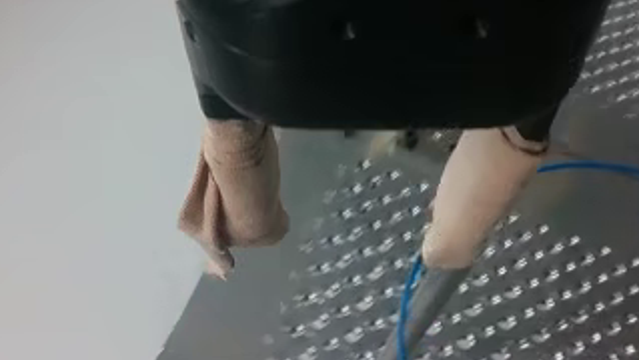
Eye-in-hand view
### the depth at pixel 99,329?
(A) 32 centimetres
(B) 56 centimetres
A

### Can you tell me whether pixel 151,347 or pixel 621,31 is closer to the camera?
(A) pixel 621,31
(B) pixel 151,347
B

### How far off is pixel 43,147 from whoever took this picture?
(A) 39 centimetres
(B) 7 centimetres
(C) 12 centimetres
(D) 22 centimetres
A

